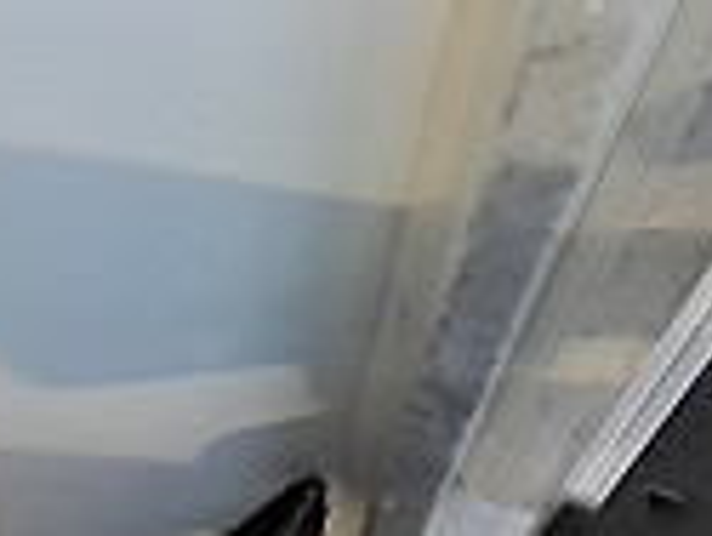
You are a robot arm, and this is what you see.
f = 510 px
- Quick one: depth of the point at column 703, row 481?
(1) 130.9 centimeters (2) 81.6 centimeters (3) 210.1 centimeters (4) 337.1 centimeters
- 1
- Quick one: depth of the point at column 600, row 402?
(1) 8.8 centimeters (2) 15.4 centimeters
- 2
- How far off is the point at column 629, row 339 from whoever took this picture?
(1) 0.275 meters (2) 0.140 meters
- 2
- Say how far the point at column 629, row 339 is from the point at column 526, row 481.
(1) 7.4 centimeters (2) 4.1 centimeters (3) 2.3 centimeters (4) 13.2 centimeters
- 1
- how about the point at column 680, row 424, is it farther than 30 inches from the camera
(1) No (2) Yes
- 2
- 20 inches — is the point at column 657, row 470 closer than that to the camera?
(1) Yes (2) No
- 2
